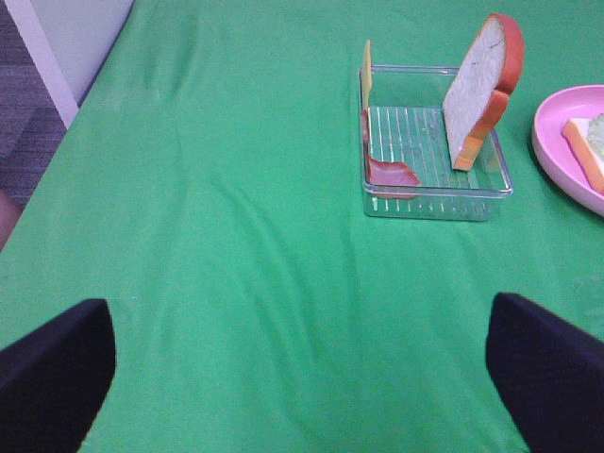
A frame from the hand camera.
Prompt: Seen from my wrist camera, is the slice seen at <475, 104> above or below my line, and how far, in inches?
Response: 0.1 inches up.

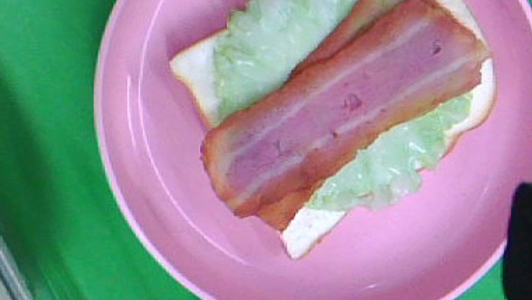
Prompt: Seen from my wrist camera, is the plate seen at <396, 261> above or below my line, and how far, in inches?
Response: 5.5 inches down.

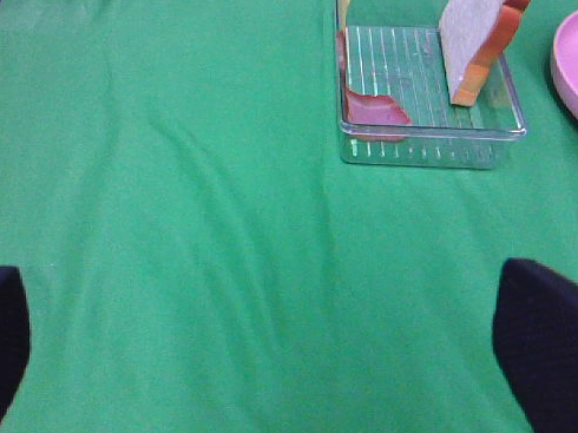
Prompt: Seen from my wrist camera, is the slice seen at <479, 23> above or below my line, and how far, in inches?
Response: 0.1 inches up.

